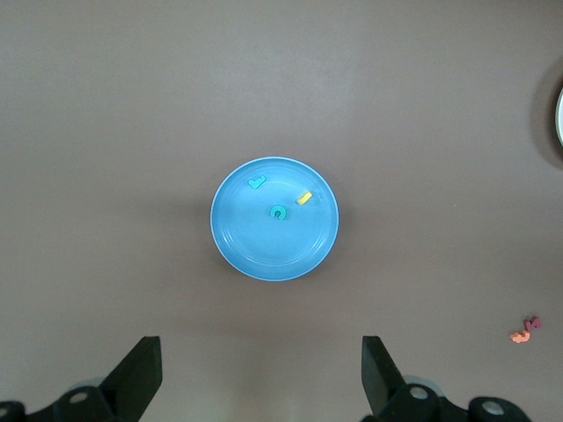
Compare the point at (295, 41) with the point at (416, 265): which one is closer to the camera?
the point at (295, 41)
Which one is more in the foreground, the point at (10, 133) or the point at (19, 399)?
the point at (10, 133)
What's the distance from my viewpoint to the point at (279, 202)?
54.3 centimetres
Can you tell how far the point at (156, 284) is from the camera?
57.2 centimetres
